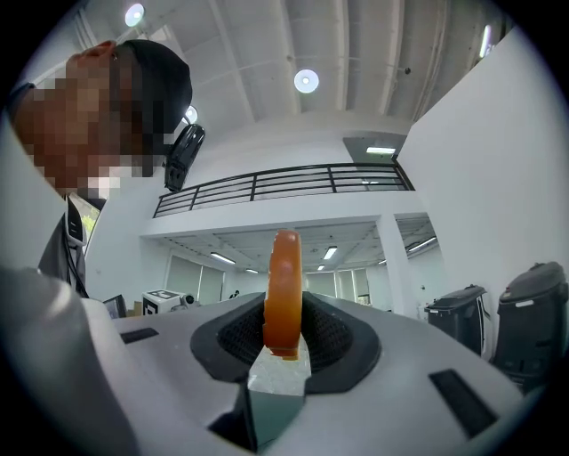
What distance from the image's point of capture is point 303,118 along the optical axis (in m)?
3.460

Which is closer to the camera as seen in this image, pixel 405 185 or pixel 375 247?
pixel 405 185

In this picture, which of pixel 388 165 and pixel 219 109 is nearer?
pixel 388 165

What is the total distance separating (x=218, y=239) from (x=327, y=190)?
274.5 cm

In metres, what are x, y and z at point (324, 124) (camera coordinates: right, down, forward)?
(1.126, -2.929, 3.169)

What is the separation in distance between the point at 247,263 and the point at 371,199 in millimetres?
5083

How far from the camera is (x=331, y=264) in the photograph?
6.137 m

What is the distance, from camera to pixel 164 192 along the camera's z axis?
326.8cm

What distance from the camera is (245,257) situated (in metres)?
4.772

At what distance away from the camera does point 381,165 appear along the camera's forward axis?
7.947ft

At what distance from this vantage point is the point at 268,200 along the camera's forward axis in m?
2.165

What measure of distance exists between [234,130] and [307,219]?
418.0 centimetres

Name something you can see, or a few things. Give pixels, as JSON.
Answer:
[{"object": "bread", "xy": [283, 289]}]

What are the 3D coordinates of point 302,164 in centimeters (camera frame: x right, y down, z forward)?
(39.6, -143.0, 284.6)

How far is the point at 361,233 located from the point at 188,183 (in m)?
4.927

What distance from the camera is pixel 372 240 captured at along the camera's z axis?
9.716 ft

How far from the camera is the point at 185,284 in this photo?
3962mm
